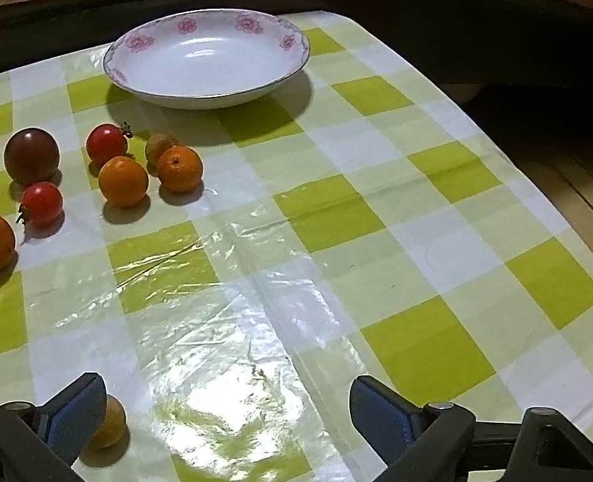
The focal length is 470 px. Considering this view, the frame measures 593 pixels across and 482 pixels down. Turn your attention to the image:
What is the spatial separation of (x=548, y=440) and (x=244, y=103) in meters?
0.360

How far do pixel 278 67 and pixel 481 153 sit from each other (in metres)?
0.195

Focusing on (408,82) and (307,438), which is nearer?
(307,438)

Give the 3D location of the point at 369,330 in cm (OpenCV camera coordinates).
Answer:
(3.9, 4.7, 24.5)

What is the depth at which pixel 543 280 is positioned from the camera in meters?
0.274

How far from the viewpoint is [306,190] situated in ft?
1.040

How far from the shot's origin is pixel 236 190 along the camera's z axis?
31.4cm

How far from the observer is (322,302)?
25.6 cm

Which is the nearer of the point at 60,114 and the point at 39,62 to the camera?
the point at 60,114

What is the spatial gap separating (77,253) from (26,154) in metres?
0.089

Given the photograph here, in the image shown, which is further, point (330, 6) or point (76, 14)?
point (330, 6)

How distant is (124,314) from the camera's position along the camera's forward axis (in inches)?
9.40

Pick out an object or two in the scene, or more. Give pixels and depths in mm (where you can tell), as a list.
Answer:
- small yellowish fruit [112, 421]
- bowl [207, 58]: 428 mm

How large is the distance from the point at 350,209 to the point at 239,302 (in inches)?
4.02

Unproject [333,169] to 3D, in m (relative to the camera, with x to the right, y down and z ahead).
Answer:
(0.028, -0.051, 0.335)

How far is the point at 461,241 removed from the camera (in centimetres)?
29.3

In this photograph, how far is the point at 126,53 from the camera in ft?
1.318

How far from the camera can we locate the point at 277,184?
0.320m
